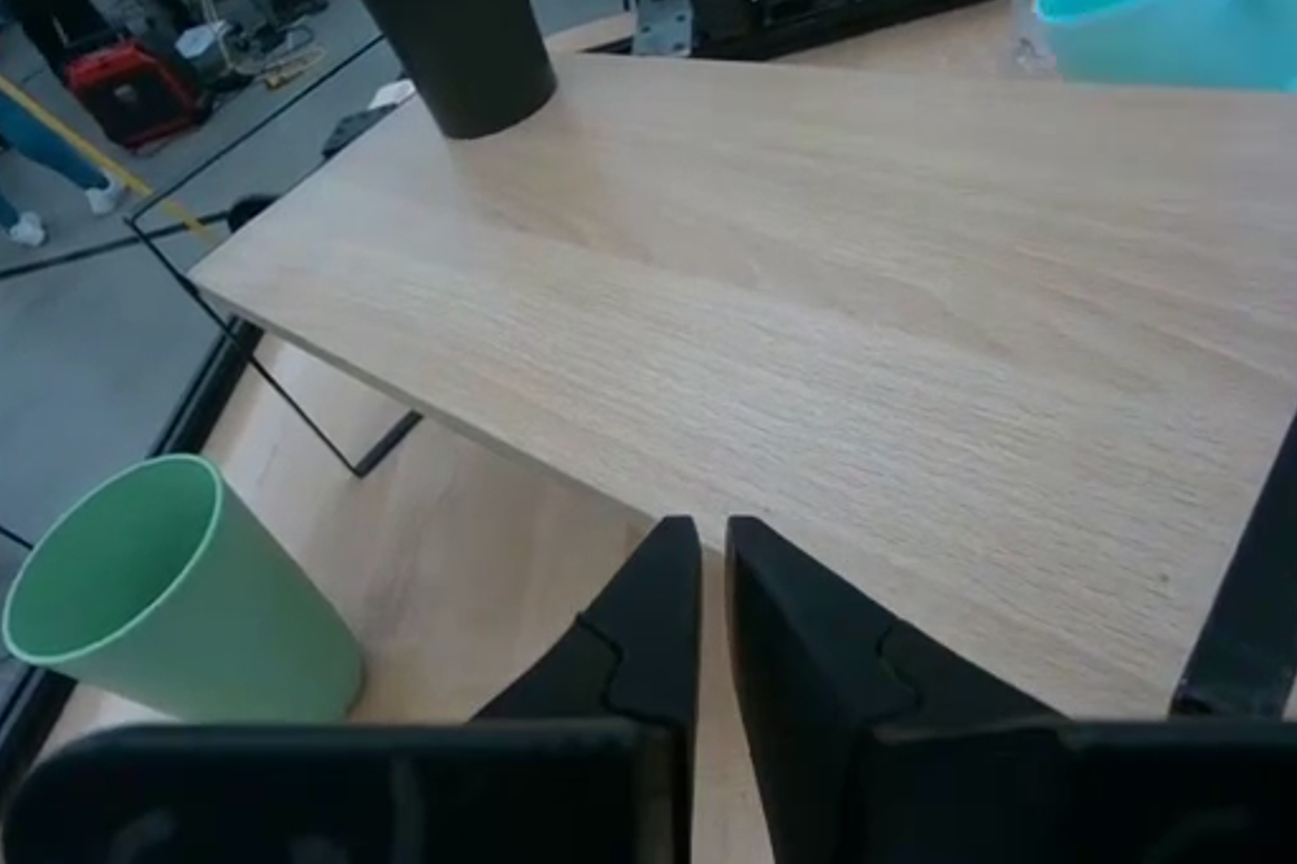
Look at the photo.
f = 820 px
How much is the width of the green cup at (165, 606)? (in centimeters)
Around 8.0 cm, I'd say.

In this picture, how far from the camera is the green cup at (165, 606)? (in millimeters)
I'd say 267 mm.

